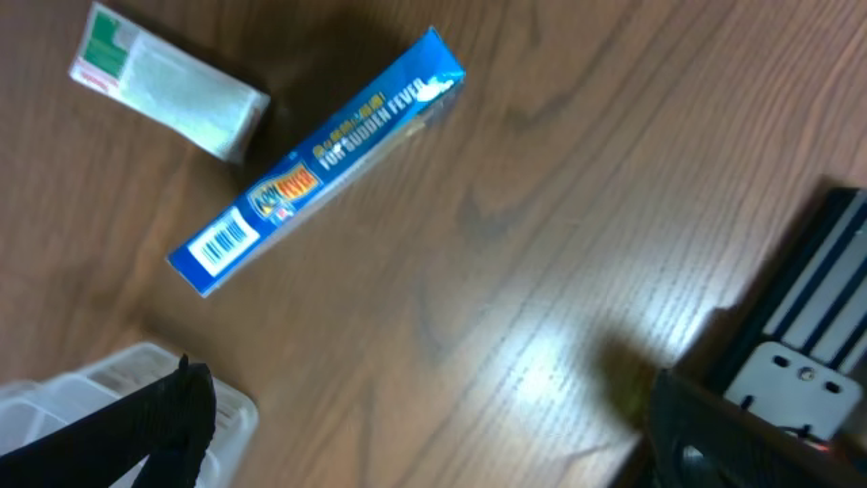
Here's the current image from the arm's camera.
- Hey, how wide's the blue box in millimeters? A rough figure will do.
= 27
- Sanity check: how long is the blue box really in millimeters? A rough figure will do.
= 166
